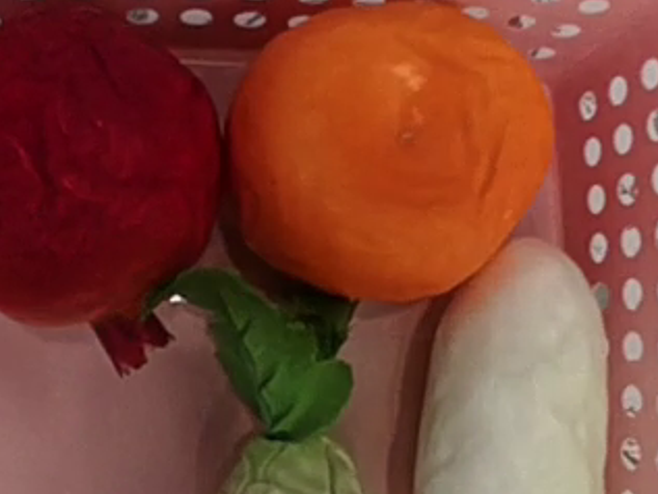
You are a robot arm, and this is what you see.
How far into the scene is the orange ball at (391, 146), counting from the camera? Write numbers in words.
Fifteen centimetres
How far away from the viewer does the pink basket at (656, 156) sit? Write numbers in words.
Seventeen centimetres
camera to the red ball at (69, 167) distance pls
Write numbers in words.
Thirteen centimetres
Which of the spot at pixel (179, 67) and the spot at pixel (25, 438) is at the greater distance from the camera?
The spot at pixel (25, 438)
